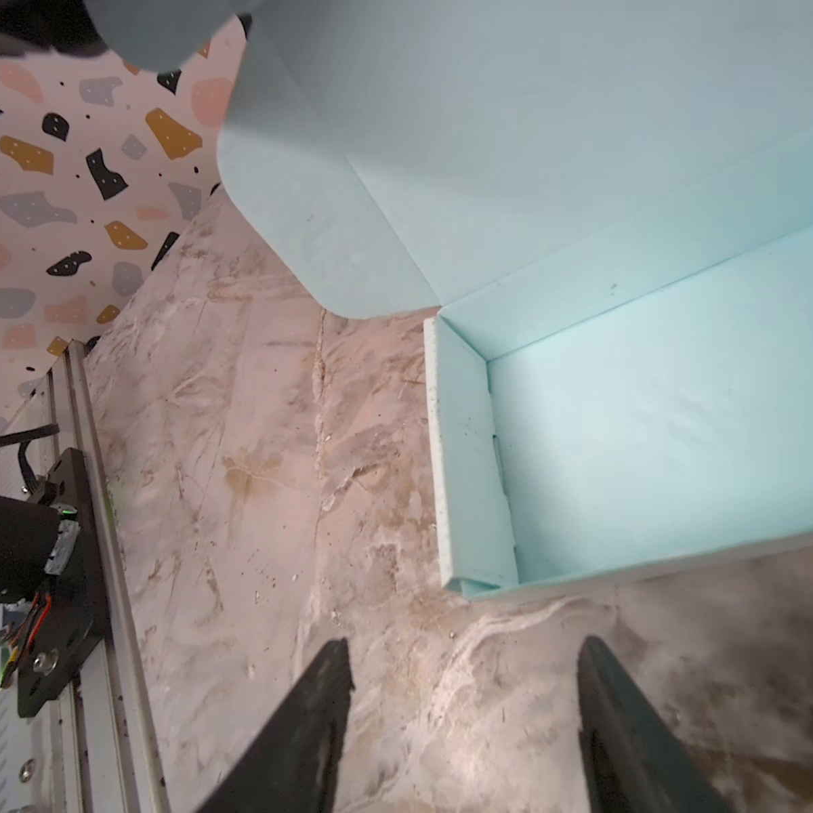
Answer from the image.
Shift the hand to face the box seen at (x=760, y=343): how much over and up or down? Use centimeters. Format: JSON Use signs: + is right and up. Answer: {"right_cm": 10.6, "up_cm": 3.3}
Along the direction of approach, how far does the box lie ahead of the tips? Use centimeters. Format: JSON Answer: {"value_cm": 8.8}
